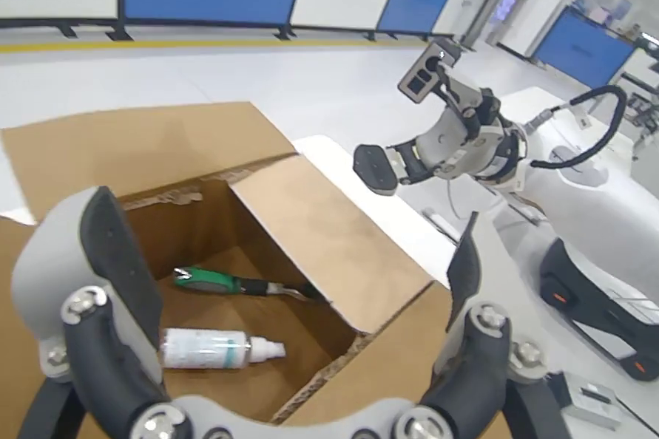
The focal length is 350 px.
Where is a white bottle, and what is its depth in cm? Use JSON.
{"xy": [185, 347], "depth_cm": 36.1}
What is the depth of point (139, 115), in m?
0.400
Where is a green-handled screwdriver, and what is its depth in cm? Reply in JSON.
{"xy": [202, 279], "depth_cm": 44.1}
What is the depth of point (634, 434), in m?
1.173
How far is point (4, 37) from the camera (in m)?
1.880
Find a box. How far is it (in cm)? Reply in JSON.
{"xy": [211, 188], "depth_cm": 40.5}
